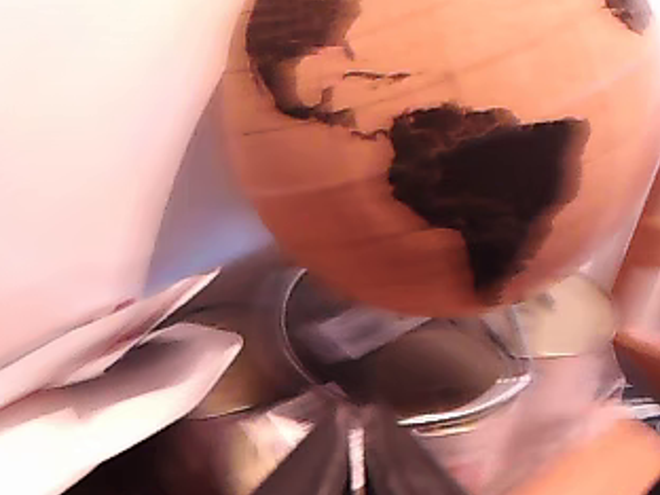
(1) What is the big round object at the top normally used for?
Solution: It is normally used for showing where the world's lands and seas are, or as a decoration.
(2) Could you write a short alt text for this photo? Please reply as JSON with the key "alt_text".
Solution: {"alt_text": "A blurry close-up of an orange-brown ball with dark continent shapes, above a clutter of shiny and pale items, with a dark gripper at the bottom edge."}
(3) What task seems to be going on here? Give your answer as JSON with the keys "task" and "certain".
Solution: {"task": "Possibly reaching into a cluttered group of items with a gripper, but the exact task isn't clear from this one photo", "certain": false}
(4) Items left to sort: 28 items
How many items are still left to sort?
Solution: There are 28 items left to sort.
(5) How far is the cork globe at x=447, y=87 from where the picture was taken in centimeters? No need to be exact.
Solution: 43 cm.
